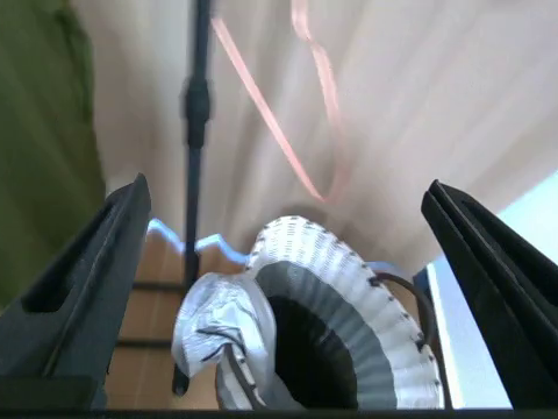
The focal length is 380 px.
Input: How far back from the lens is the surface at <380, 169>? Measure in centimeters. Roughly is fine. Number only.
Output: 84
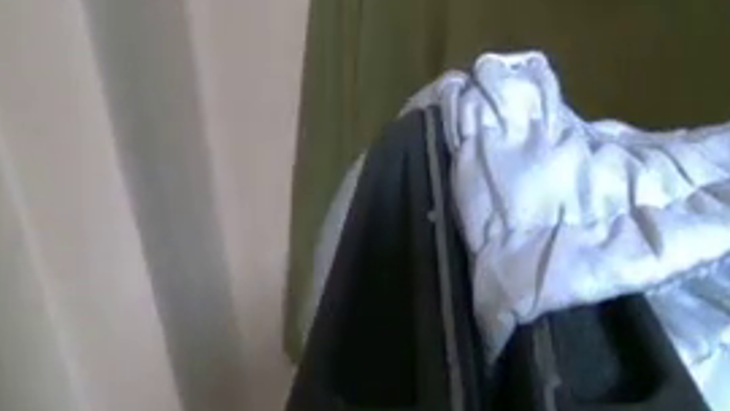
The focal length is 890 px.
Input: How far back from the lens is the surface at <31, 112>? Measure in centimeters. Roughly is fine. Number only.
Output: 54
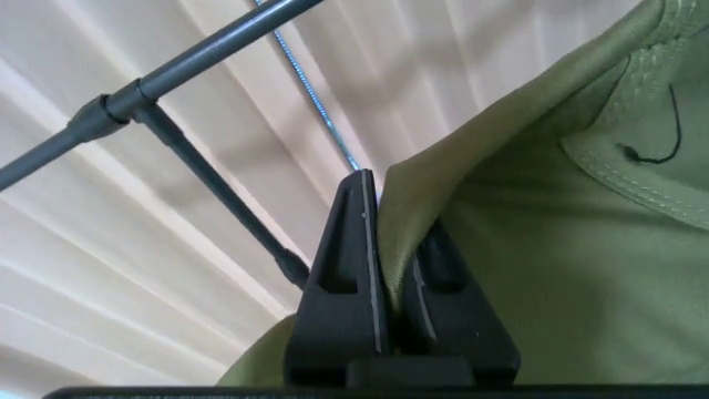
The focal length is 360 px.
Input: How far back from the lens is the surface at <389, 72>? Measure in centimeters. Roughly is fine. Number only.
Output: 53
